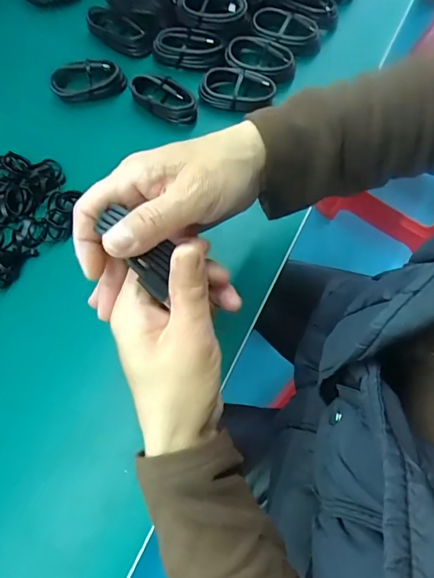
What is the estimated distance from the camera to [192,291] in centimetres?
23.1

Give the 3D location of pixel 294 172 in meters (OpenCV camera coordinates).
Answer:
(0.050, -0.076, 0.277)

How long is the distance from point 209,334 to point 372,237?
92.2 centimetres

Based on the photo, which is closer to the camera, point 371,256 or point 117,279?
point 117,279

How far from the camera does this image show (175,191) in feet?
0.762

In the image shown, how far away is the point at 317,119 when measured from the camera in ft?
0.862

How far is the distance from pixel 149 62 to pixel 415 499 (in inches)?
18.47

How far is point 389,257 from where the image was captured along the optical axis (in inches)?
42.24

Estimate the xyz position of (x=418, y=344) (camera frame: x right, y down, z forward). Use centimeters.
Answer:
(9.7, 2.7, 20.5)

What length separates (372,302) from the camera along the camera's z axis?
0.256 metres

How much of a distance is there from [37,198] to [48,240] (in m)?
0.047

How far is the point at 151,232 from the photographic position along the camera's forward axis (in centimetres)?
23.0

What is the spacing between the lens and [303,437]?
1.322ft

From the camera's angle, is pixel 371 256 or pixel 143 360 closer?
pixel 143 360

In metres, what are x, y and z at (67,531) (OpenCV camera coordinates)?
(-0.165, 0.268, 0.469)

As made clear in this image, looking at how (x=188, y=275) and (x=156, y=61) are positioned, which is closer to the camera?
(x=188, y=275)

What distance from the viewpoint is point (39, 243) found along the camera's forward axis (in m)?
0.391

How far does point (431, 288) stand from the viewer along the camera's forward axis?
0.626 feet

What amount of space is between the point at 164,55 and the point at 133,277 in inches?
12.11

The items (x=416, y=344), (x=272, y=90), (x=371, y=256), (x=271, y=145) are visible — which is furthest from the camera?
(x=371, y=256)

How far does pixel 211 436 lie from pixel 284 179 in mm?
169

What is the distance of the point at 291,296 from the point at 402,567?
0.523 metres

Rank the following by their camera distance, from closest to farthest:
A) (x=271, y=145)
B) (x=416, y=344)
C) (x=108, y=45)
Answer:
(x=416, y=344) → (x=271, y=145) → (x=108, y=45)
